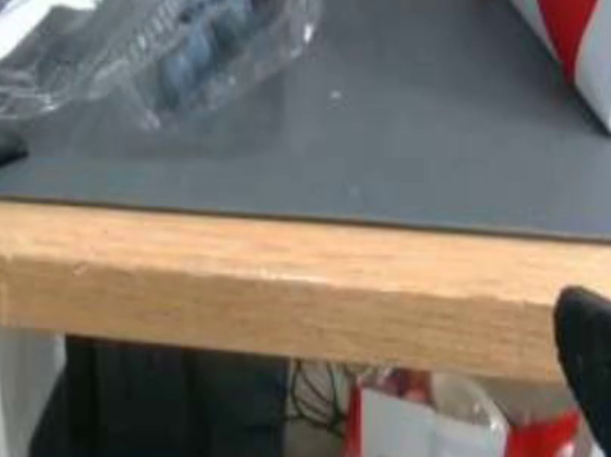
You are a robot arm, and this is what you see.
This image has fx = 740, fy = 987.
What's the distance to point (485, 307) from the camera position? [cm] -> 22.9 cm, roughly.
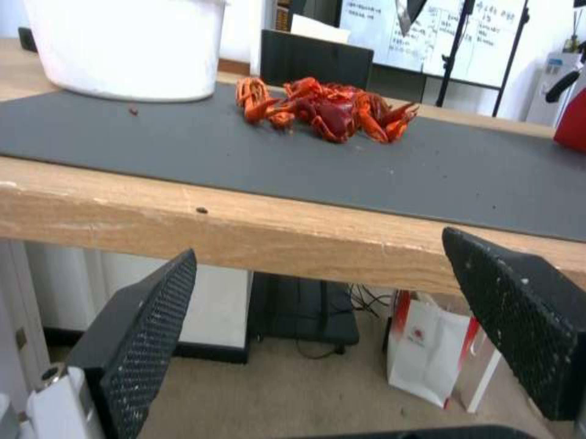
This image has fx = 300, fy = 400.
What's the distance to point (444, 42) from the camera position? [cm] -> 237.3 cm, roughly.
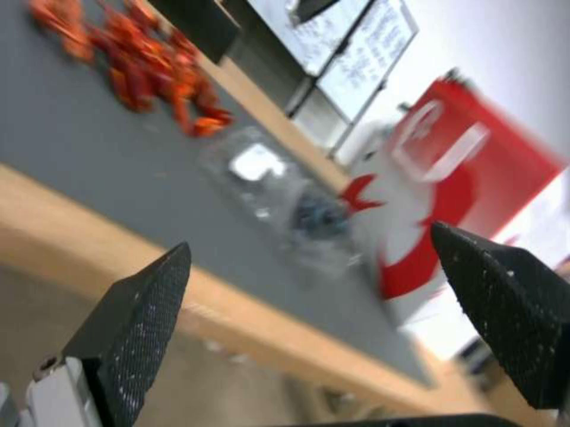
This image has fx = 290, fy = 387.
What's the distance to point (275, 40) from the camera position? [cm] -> 272.0 cm, roughly.
